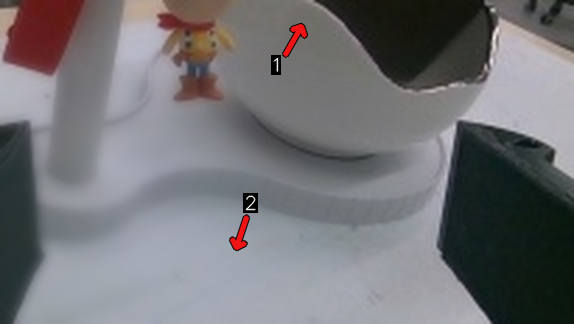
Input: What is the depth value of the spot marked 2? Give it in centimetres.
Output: 25.3 centimetres
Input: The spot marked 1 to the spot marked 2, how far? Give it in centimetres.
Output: 9.4 centimetres
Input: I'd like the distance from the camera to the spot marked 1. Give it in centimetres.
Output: 24.9 centimetres
